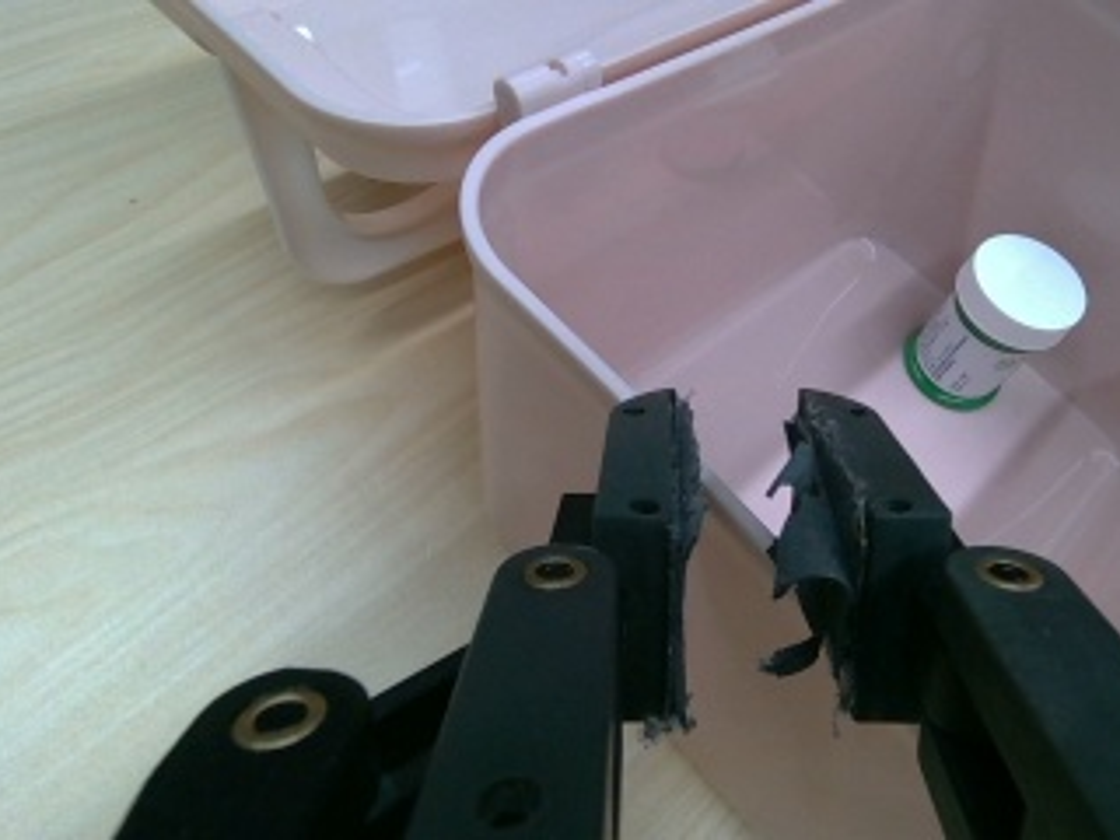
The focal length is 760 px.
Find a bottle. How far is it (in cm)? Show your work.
Pixel: (1013, 309)
Edges: (922, 390), (1058, 254)
Span in the image = sqrt((1058 - 922)^2 + (390 - 254)^2) = 192 px
Real span: about 6.5 cm
Depth = focal length * real span / span in the image = 760 * 6.5 / 192 = 25.7 cm
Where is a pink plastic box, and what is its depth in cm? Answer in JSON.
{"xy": [729, 218], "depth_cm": 22.4}
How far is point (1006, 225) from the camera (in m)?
0.280
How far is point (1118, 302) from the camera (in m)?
0.265
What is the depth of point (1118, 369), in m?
0.277
